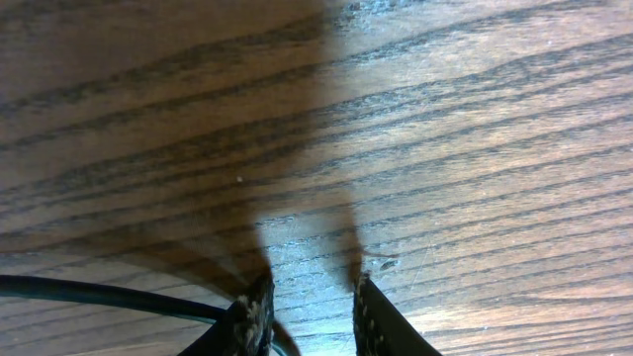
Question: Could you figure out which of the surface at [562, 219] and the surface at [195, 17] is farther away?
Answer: The surface at [562, 219] is farther.

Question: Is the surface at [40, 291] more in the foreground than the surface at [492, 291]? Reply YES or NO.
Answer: YES

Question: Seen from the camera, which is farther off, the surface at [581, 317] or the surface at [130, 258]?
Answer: The surface at [581, 317].

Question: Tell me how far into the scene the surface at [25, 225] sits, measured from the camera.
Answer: That's 78mm.

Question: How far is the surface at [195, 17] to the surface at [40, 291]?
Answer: I'd say 83mm.

